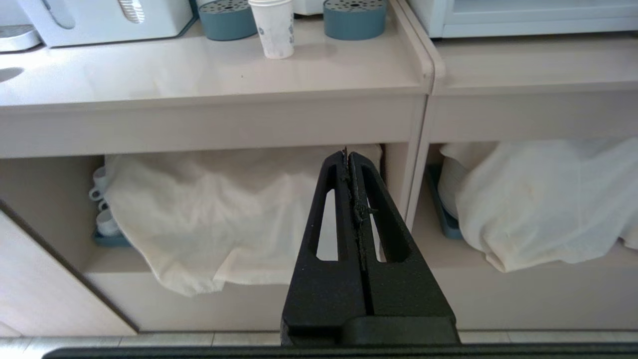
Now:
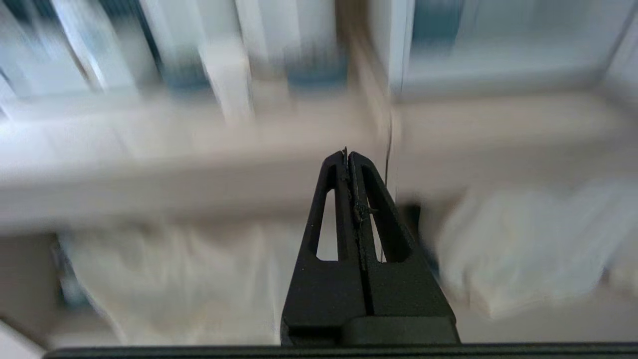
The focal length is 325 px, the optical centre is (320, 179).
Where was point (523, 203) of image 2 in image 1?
[548, 163]
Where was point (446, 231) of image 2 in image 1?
[469, 187]
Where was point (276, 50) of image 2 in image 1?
out of view
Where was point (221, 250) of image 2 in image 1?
[250, 195]
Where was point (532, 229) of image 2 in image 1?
[554, 189]
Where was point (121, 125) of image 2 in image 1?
[164, 63]
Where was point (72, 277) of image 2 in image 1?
[106, 216]
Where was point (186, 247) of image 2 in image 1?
[217, 191]
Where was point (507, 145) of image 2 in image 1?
[547, 93]
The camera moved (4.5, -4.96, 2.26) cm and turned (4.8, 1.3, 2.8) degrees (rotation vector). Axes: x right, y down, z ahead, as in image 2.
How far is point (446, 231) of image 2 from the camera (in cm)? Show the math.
In image 1: (469, 187)
Lens distortion: small
Without the rotation = (469, 187) rotated by (-4.8, -1.3, -2.8) degrees = (462, 207)
Shift in y = 207 - 231 = -24 px
Pixels from centre = 207 - 179 = 28 px
Depth = (focal length * move down - pixels from centre * move ahead) / shift = (325 * (-4.96) - 28 * 2.26) / (-24) = (-1612 - 63.28) / (-24) = -1675.28 / (-24) = 69.8 cm
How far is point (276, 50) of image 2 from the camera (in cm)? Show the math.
In image 1: out of view, so can't triangulate
Estimated depth ≈ 65.9 cm
